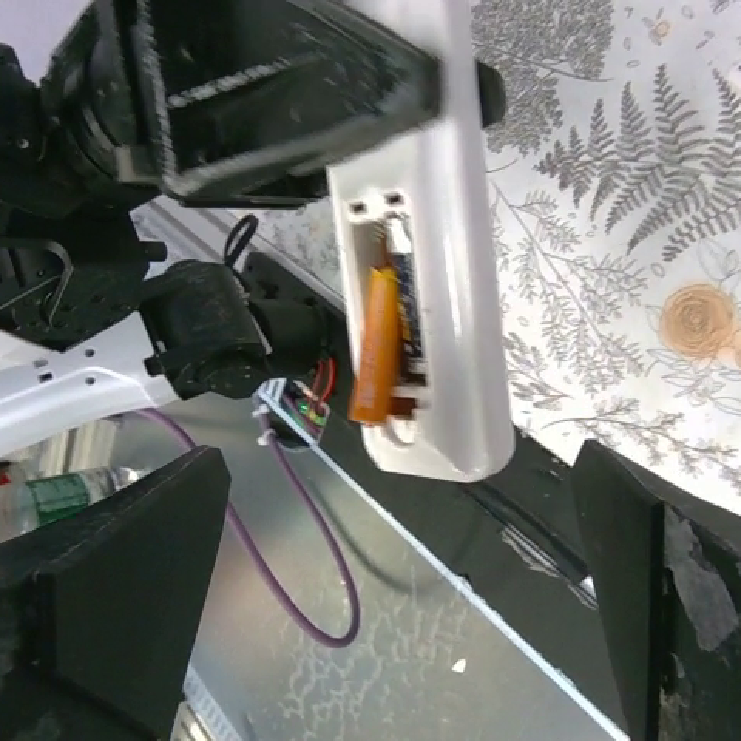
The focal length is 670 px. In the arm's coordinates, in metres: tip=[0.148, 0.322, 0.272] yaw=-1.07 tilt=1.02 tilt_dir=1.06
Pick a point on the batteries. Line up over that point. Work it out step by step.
Batteries: pixel (369, 343)
Going straight down, the gripper lands at: (480, 441)
Offset right in the picture ≈ -0.027 m
Offset up in the picture ≈ 0.025 m
Picture right, in the arm's axes = (cos(yaw), sin(yaw)) = (cos(-1.07), sin(-1.07)) = (0.480, -0.877)
Picture up, in the arm's axes = (-sin(yaw), cos(yaw)) = (0.877, 0.480)
Move = offset right * picture right + offset up * picture up = -0.027 * (0.480, -0.877) + 0.025 * (0.877, 0.480) = (0.009, 0.036) m
New position = tip + move = (0.148, 0.322) + (0.009, 0.036) = (0.157, 0.358) m
Length of the move = sqrt(0.009^2 + 0.036^2) = 0.037 m
Lined up before moving (within 0.02 m)? 0.037 >= 0.02, so no
